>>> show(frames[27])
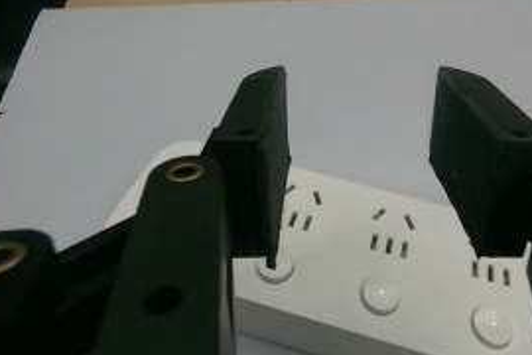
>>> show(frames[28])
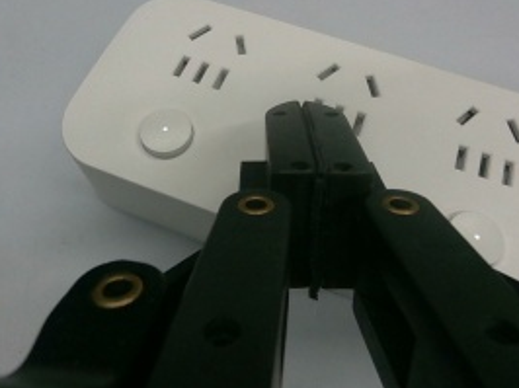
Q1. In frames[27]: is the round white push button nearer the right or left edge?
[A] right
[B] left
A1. A

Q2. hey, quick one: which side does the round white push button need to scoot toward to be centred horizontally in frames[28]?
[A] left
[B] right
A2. B

